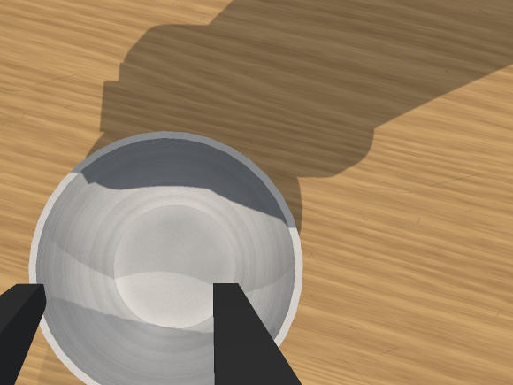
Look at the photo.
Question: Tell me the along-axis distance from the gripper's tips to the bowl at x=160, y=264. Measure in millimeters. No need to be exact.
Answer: 84 mm

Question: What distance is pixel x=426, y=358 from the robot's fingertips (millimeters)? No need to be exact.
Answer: 156 mm

